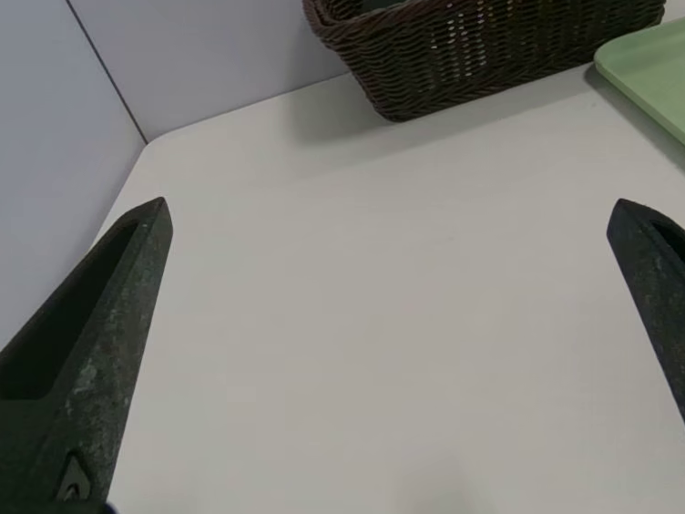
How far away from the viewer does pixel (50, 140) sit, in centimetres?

48.8 cm.

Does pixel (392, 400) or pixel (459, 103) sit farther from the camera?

Pixel (459, 103).

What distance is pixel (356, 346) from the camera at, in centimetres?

30.7 cm.

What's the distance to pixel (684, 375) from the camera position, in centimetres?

9.6 cm.

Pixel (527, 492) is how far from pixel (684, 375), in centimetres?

14.4 cm.

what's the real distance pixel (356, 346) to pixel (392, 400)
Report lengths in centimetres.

4.2 cm.

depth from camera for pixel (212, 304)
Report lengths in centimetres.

37.2 cm.

